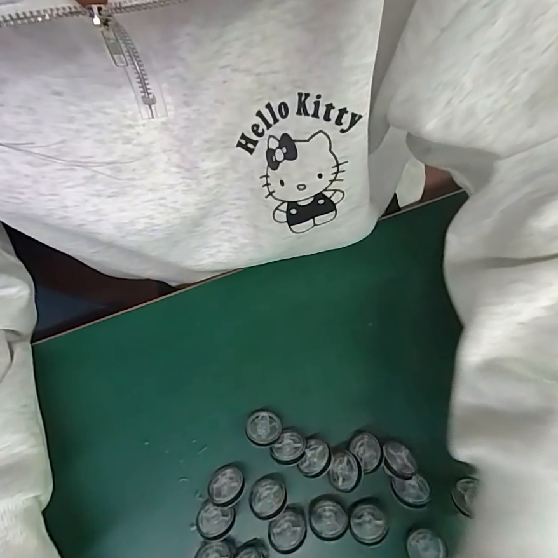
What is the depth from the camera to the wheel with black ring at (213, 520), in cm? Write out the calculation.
Edges: (208, 499), (208, 540)
Physical span across the line of sight ≈ 2.7 cm
Span in pixels = 540 − 499 = 41 px
Focal length ≈ 390 px
Distance = focal length × physical span ÷ span in pixels = 390 × 2.7 ÷ 41 = 25.7 cm
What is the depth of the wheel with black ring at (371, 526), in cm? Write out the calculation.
Edges: (368, 500), (369, 546)
Physical span across the line of sight ≈ 2.9 cm
Span in pixels = √((369 − 368)² + (546 − 500)²) = 46 px
Distance = focal length × physical span ÷ span in pixels = 390 × 2.9 ÷ 46 = 24.6 cm
